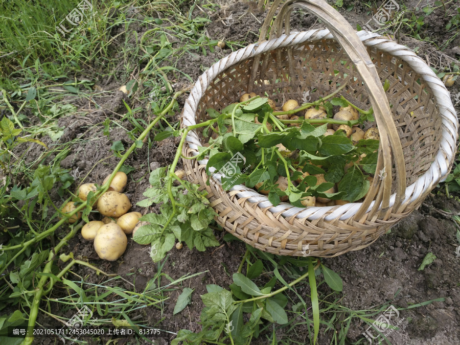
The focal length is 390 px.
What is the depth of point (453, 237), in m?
0.72
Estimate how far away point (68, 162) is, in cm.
80.9
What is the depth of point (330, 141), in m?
0.56
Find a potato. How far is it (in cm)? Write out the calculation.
Location: (110, 242)
Edge pixels: (109, 260), (112, 223)
Apparent size = √((112 - 109)² + (260 - 223)²) = 37 px
Physical size ≈ 6.5 cm
Depth = focal length × physical size / apparent size = 390 × 6.5 / 37 = 68.5 cm
